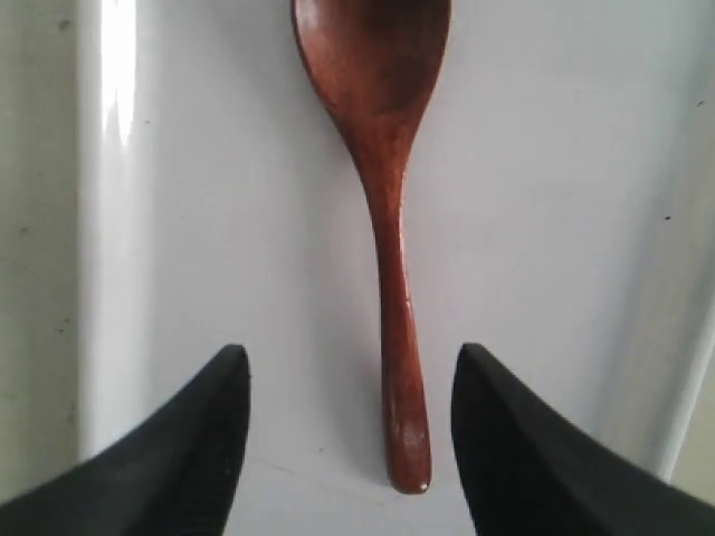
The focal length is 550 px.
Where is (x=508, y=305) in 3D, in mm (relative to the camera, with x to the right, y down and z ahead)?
(49, 20, 177)

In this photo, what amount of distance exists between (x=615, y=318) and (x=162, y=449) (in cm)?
14.9

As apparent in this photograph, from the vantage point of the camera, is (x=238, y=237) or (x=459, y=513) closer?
(x=238, y=237)

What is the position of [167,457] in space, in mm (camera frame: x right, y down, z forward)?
(-26, 29, 76)

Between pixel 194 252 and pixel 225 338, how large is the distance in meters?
0.030

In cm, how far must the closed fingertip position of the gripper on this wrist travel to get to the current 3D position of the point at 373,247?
6.0

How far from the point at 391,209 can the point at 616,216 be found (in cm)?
7.0

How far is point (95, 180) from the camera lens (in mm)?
161

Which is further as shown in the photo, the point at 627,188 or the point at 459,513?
the point at 459,513

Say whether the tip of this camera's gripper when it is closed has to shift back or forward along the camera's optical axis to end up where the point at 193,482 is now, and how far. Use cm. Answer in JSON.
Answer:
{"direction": "back", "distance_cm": 3.8}

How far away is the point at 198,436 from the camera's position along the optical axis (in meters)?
0.084

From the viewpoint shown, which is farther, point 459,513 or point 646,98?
point 459,513

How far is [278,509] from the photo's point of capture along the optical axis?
0.647ft

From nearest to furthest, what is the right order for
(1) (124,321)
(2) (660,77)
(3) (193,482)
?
(3) (193,482)
(2) (660,77)
(1) (124,321)

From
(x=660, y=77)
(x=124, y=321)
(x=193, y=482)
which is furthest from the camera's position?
(x=124, y=321)

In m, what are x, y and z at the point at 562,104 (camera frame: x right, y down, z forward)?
(0.059, -0.040, 0.160)

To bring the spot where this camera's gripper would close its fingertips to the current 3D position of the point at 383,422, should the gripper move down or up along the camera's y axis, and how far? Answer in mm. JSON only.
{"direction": "down", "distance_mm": 26}

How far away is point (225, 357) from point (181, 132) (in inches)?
3.19

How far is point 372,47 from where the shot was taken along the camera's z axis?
145 millimetres

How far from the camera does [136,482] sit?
0.227ft

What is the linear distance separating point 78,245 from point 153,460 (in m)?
0.114

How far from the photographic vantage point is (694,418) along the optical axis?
0.612 ft

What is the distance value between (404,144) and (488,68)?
33mm

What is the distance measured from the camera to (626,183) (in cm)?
16.6

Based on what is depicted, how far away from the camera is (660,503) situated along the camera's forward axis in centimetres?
6.7

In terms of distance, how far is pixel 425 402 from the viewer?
17.6 cm

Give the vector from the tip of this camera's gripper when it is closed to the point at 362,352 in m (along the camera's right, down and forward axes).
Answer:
(0.003, 0.004, 0.061)
